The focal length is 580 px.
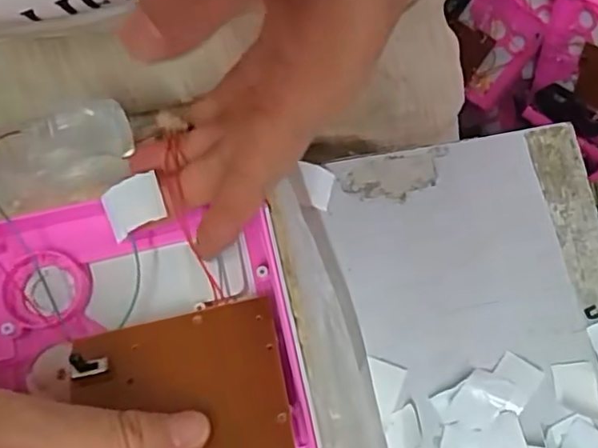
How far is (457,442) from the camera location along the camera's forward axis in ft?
0.82

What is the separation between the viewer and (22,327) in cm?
25.8

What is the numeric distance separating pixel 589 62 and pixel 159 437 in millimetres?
681

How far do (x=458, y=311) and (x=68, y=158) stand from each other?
0.19 meters

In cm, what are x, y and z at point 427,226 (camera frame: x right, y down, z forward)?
(6.6, 0.2, 28.3)

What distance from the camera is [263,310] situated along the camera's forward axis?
239 millimetres

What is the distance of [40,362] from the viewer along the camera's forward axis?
0.26 metres

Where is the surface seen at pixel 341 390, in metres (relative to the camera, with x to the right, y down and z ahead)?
(0.020, 0.069, 0.241)

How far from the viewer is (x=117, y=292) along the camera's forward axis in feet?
0.87

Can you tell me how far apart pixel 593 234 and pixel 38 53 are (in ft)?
0.99

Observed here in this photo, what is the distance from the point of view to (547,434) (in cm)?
24.8

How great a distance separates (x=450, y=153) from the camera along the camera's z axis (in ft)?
0.95

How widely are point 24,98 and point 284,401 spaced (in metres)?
0.24

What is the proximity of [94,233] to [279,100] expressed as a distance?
4.49 inches

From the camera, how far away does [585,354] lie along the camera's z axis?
25.5 centimetres

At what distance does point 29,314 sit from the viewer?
10.29 inches

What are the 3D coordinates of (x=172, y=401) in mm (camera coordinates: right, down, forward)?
(-43, 65, 224)
